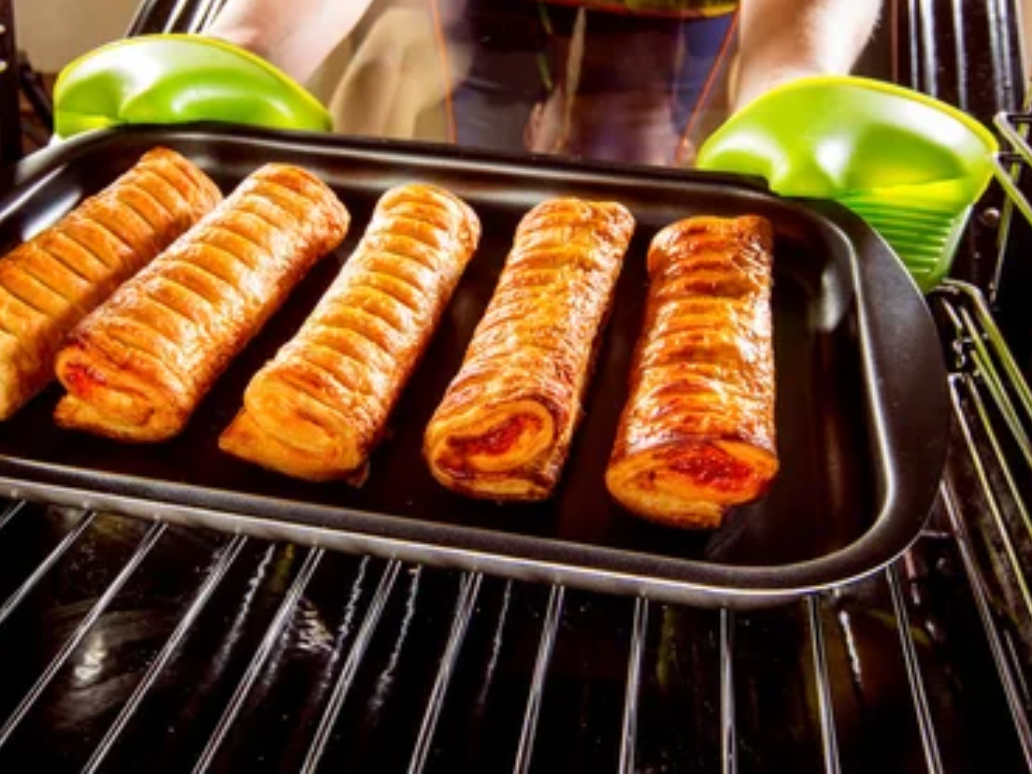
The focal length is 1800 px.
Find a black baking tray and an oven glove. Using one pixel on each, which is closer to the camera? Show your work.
Black baking tray: at (402, 506), depth ≈ 53.6 cm
Oven glove: at (865, 161), depth ≈ 65.1 cm
Comparison: 53.6 < 65.1
Answer: black baking tray
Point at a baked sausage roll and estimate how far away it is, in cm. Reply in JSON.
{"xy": [40, 295], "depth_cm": 59.0}
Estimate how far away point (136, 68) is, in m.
0.74
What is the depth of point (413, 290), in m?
0.61
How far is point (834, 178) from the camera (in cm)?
65.7
